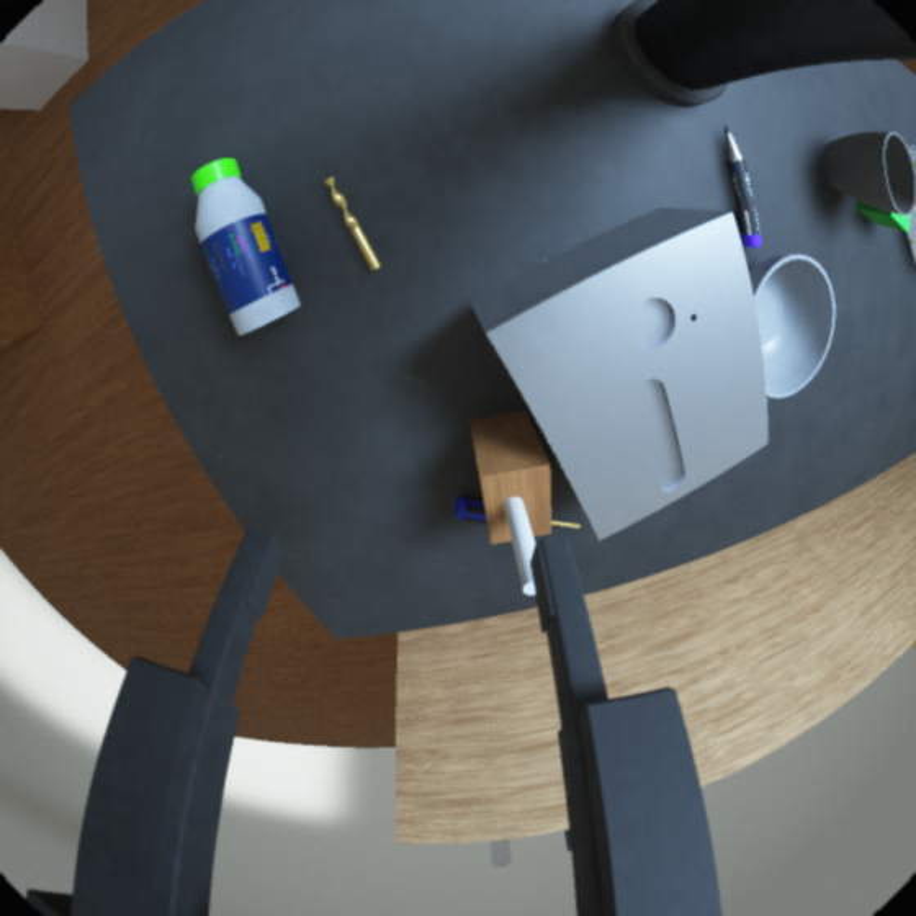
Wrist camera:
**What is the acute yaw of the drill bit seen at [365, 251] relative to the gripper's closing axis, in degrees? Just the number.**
63

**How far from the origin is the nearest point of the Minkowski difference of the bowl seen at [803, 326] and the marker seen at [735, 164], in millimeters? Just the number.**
13

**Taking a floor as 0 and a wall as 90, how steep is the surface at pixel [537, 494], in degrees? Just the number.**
0

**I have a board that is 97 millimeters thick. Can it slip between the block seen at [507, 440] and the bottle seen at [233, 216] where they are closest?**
Yes

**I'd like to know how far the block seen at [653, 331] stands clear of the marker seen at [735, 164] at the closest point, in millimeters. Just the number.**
65

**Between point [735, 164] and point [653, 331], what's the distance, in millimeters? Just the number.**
172

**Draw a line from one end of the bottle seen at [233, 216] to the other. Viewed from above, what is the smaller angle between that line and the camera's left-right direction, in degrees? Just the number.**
75

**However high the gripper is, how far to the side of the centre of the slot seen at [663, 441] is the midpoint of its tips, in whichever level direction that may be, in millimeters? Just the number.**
157

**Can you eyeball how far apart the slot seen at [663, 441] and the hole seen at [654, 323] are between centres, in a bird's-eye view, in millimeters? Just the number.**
79

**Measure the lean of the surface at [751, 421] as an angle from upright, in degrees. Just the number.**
90

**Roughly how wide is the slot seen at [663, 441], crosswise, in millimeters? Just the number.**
21

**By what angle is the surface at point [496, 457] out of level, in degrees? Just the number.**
90

